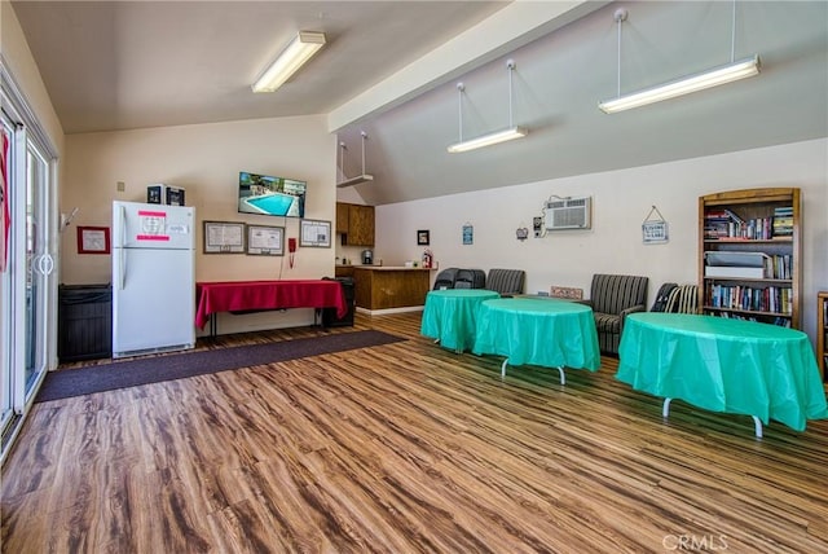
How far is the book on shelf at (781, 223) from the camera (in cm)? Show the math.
Edge pixels: (783, 206), (783, 236)
True size ≈ 30.7 cm
Apparent size = 236 − 206 = 30 px
Focal length ≈ 390 px
Distance = focal length × true size / apparent size = 390 × 30.7 / 30 = 399.1 cm
